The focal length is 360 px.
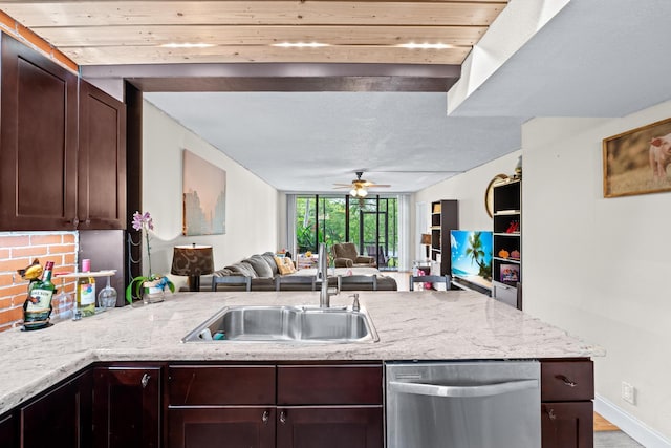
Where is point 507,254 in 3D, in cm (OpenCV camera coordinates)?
(213, 38, 448)

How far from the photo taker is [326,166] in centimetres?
604

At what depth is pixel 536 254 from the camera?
11.5ft

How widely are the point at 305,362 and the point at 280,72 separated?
5.40ft

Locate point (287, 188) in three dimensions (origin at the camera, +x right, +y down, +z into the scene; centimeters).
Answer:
(-124, -93, 944)

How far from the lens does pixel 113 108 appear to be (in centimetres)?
207

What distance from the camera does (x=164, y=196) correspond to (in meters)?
3.20

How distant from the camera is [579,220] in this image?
290 centimetres

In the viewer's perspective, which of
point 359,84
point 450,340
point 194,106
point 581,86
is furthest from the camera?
point 194,106

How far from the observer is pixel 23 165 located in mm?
1462

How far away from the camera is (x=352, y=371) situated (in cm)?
142

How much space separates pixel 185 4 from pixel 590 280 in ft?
10.4

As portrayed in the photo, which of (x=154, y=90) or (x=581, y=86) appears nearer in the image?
(x=581, y=86)

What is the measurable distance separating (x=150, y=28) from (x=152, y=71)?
1.47ft

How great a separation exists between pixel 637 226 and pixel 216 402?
2.68m

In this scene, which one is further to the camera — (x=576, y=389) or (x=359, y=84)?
(x=359, y=84)

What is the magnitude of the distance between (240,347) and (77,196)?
1.13m

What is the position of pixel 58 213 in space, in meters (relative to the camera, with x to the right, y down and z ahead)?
(-1.25, -0.05, 1.64)

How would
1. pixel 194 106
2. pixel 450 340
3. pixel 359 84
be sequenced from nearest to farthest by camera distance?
pixel 450 340
pixel 359 84
pixel 194 106

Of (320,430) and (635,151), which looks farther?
(635,151)

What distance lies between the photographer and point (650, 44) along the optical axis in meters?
1.43

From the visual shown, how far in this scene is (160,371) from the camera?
141 centimetres

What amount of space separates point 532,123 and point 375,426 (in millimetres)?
3273
